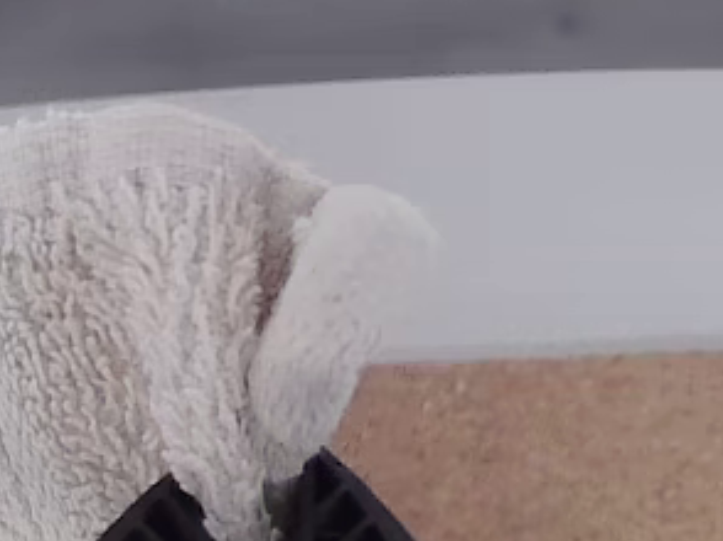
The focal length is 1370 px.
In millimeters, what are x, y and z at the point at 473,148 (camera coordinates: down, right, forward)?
(-21, 20, 236)

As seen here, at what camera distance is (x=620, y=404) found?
0.702 ft

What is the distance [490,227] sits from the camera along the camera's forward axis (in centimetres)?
23.0

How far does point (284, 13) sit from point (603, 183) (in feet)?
1.555

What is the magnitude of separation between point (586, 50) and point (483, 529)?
1.824ft

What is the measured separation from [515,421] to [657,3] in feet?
1.690

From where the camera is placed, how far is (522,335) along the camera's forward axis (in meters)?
0.222

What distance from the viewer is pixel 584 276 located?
0.740 feet

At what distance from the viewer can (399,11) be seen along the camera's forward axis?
686mm

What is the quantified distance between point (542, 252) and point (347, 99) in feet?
0.149

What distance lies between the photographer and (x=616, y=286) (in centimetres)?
22.4

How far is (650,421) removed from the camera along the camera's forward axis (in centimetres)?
21.3

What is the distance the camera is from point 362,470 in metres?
0.211

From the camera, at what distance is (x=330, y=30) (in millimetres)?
704

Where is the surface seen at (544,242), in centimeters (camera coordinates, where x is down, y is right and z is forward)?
(-0.5, 3.1, 22.8)

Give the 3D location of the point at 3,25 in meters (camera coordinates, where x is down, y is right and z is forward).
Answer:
(-0.130, -0.186, 0.685)
